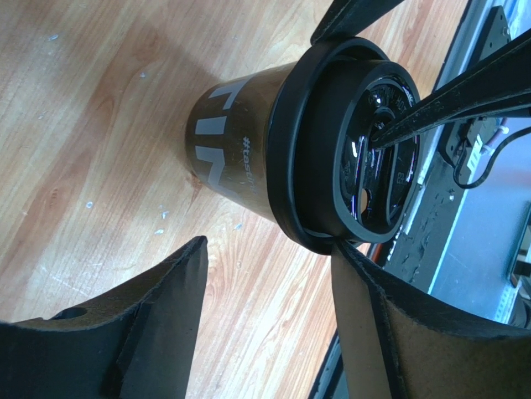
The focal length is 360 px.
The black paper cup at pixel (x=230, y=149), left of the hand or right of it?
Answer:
That's left.
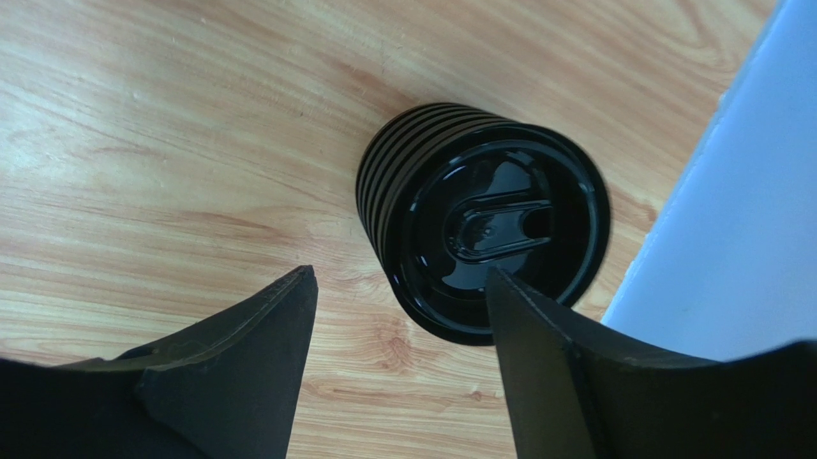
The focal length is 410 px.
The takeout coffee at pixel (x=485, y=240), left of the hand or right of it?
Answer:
That's right.
